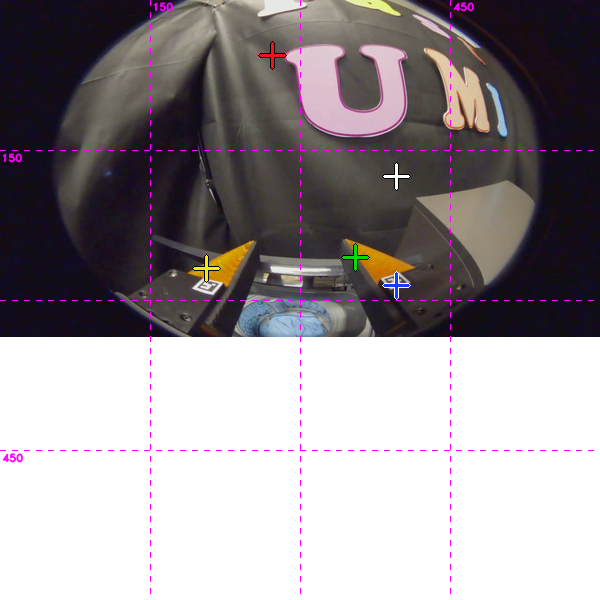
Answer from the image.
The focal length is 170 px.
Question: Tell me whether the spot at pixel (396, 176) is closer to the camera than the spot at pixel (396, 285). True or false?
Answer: False

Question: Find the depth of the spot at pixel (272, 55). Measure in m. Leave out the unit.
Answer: 0.340

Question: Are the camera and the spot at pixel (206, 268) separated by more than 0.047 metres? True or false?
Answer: True

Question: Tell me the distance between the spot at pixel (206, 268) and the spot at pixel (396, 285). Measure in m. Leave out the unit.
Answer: 0.119

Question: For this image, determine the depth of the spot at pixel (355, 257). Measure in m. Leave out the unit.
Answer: 0.104

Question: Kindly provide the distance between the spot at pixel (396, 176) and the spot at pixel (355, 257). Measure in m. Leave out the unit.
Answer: 0.331

